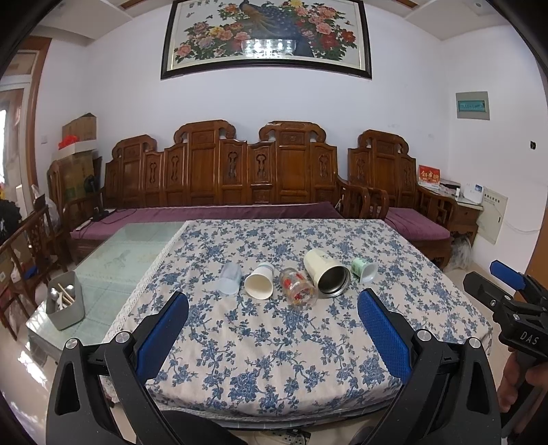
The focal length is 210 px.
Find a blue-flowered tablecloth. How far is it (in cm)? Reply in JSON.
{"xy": [274, 342], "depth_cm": 38.7}
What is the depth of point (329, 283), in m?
0.535
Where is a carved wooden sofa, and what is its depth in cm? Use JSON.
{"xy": [223, 178], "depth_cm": 159.4}
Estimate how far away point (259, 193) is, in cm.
161.4
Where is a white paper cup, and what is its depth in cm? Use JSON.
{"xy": [259, 280], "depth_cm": 50.3}
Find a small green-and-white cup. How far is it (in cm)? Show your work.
Position in the image: (363, 268)
Edge pixels: (359, 280), (367, 260)
Size in pixels = √((367 − 359)² + (280 − 260)²) = 22 px
Physical size ≈ 5.9 cm
Distance from the camera = focal length × physical size ÷ size in pixels = 210 × 5.9 ÷ 22 = 56.3 cm
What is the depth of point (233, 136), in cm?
153.3
